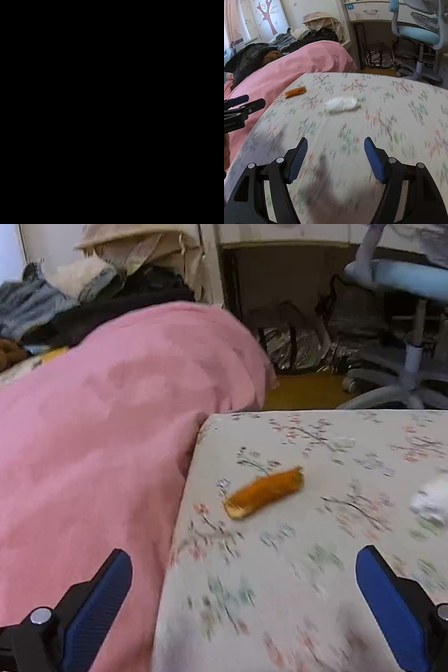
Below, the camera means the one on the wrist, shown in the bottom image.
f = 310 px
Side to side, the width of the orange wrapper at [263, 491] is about 2 centimeters.
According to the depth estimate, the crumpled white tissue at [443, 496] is 20 centimeters from the camera.
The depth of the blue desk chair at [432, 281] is 50 centimeters.
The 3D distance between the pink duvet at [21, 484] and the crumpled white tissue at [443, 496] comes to 32 centimeters.
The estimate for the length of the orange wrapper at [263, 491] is 6 centimeters.
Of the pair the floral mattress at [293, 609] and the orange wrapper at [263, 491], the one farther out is the orange wrapper.
